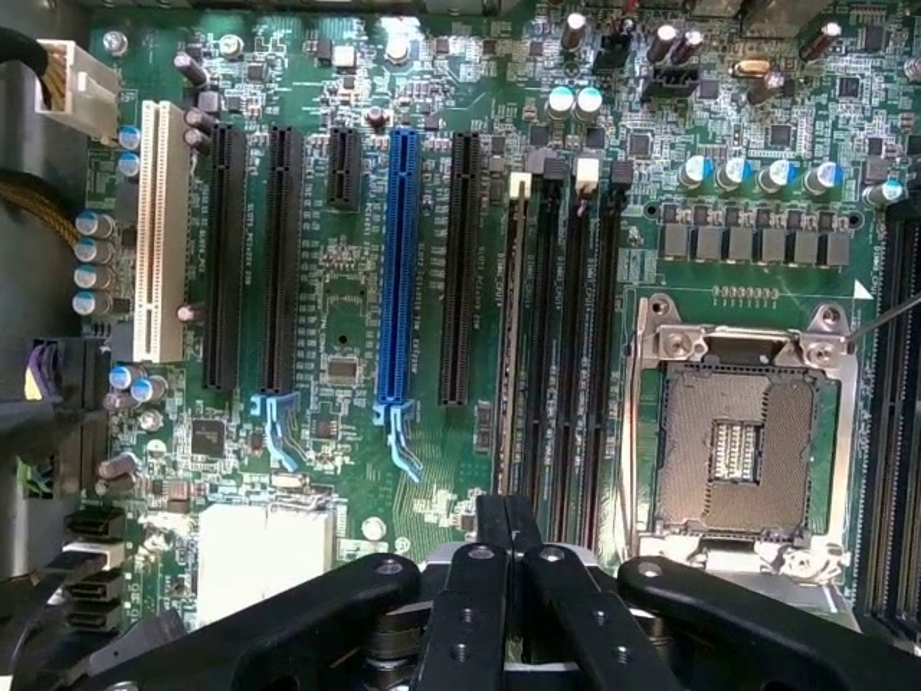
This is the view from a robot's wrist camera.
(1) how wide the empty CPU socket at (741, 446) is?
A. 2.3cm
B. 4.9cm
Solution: B.
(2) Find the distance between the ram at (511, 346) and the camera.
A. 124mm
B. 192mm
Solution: B.
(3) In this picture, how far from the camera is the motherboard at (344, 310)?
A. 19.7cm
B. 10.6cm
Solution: A.
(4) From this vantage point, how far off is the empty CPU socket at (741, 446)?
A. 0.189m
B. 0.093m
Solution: A.
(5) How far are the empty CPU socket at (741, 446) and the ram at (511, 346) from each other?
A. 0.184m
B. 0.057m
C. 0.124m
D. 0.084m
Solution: D.
